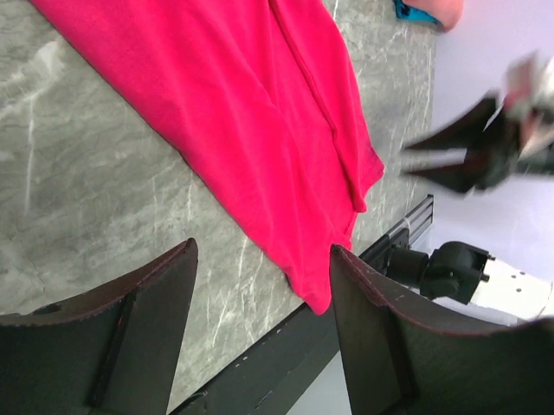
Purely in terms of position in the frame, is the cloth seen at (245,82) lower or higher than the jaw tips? Higher.
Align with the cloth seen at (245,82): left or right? Left.
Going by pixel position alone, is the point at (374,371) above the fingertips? No.
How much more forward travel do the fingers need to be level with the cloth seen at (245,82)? 6.5 in.
